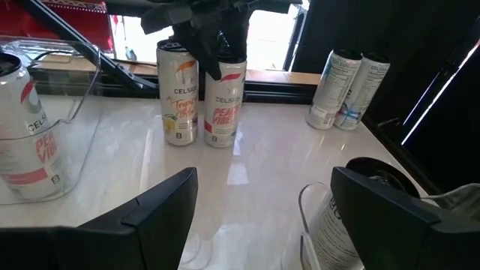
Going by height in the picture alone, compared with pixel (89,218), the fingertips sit higher.
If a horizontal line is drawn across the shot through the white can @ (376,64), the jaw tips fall below it.
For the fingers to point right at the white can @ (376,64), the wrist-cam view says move up.
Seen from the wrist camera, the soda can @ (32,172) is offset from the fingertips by 0.239 m left.
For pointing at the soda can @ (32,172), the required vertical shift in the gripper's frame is down.
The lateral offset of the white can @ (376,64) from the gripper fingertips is 0.224 m right.
